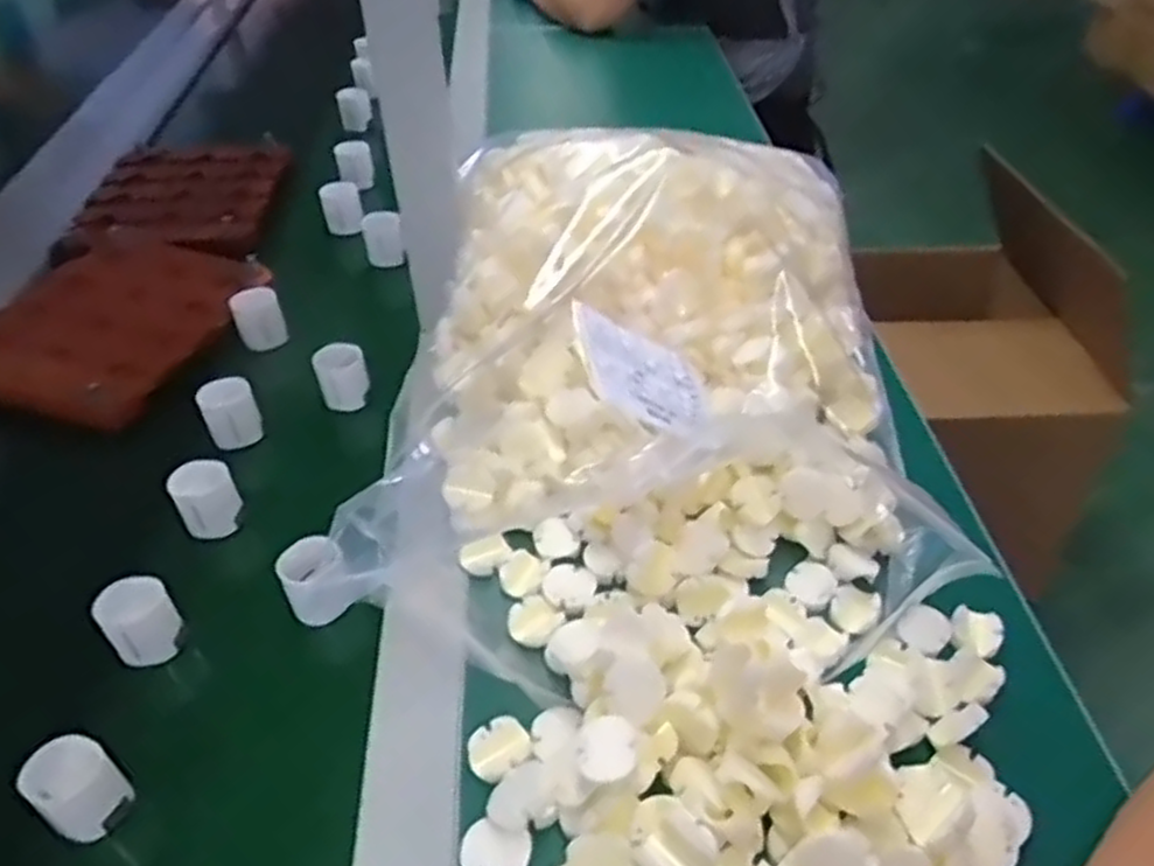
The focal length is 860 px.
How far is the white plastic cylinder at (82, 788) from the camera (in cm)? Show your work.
Edge pixels: (38, 747), (113, 827)
Physical span ≈ 4.6 cm
Span in the image = √((113 − 38)² + (827 − 747)²) = 110 px
Distance from the camera = focal length × physical span / span in the image = 860 × 4.6 / 110 = 36.0 cm
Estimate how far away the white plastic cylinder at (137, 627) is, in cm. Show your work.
Edge pixels: (117, 580), (161, 663)
Physical span ≈ 4.7 cm
Span in the image = √((161 − 117)² + (663 − 580)²) = 94 px
Distance from the camera = focal length × physical span / span in the image = 860 × 4.7 / 94 = 43.0 cm
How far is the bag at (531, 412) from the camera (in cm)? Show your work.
Edge pixels: (315, 573), (999, 573)
Physical span ≈ 40.8 cm
Span in the image = 999 − 315 = 684 px
Distance from the camera = focal length × physical span / span in the image = 860 × 40.8 / 684 = 51.3 cm
